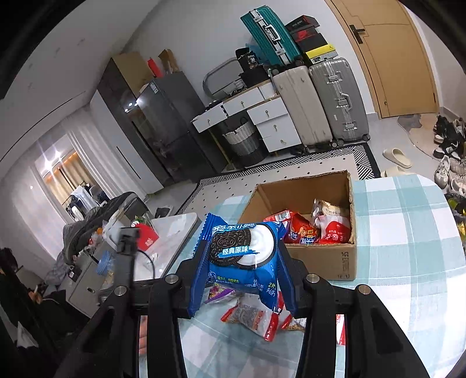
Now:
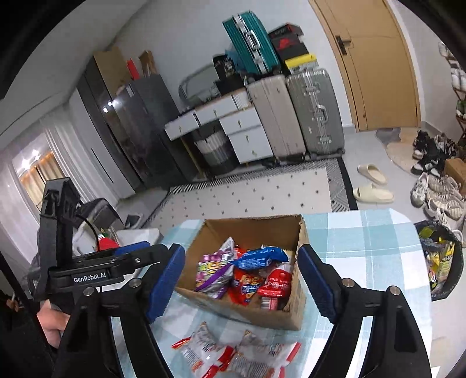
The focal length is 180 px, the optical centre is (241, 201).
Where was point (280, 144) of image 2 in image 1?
[308, 133]
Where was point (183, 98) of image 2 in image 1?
[208, 93]
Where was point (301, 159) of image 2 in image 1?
[328, 146]
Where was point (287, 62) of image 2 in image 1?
[307, 52]
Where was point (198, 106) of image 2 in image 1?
[224, 99]
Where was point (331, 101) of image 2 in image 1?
[353, 88]
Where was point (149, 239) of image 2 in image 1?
[187, 223]
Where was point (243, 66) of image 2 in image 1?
[265, 58]
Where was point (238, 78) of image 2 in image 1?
[262, 70]
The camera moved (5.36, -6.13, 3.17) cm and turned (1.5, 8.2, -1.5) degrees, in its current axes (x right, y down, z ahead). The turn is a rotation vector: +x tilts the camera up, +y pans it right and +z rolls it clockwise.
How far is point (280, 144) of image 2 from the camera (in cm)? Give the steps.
Same point in image 1: (308, 133)
Lens distortion: too large to triangulate
Depth ≈ 149.2 cm
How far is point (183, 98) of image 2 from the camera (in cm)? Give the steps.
Same point in image 1: (208, 93)
Lens distortion: too large to triangulate
Depth ≈ 185.4 cm
